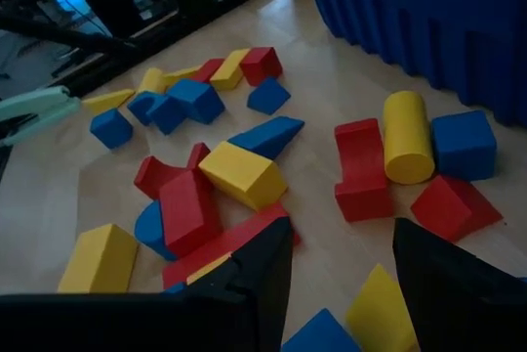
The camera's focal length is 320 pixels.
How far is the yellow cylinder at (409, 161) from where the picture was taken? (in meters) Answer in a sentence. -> From where the picture was taken, the yellow cylinder at (409, 161) is about 0.189 meters away.
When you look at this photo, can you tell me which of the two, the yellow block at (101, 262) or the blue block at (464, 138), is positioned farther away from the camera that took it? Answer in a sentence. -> Checking the yellow block at (101, 262) against the blue block at (464, 138), the farther from the camera turns out to be the yellow block.
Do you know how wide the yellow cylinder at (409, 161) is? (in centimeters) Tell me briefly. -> The width of the yellow cylinder at (409, 161) is 2.7 centimeters.
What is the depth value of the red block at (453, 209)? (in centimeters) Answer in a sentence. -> Looking through the camera, the red block at (453, 209) is about 16.7 centimeters away.
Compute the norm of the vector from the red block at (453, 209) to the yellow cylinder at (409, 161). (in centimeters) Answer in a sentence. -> The Euclidean distance from the red block at (453, 209) to the yellow cylinder at (409, 161) measures 3.8 centimeters.
